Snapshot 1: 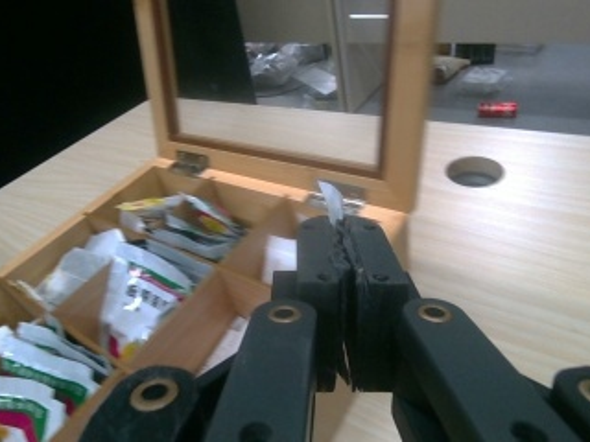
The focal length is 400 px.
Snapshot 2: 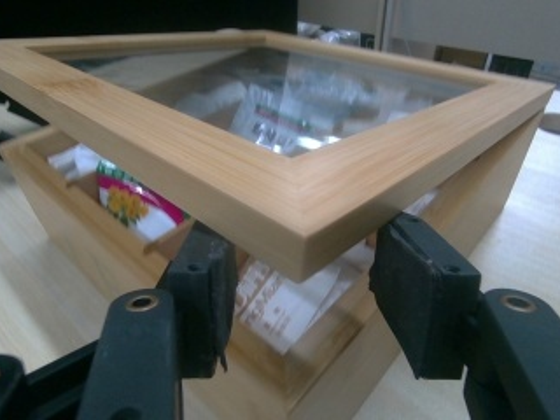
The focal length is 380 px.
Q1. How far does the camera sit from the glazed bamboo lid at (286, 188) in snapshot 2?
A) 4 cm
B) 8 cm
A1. B

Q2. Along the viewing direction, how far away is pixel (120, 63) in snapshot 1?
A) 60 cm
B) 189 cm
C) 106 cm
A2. C

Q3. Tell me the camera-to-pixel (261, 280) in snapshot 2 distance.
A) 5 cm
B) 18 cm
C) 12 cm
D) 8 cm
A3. B

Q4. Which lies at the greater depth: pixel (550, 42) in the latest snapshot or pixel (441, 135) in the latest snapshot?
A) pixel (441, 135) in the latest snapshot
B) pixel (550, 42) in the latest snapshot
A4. B

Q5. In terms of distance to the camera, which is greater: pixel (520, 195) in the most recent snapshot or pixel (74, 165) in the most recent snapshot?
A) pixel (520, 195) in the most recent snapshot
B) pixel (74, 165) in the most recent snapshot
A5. A

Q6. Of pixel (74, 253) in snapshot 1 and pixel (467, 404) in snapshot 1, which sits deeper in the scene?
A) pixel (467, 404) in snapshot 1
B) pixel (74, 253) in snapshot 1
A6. B

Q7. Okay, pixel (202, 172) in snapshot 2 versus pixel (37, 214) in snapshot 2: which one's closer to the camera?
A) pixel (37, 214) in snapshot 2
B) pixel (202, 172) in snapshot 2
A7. B

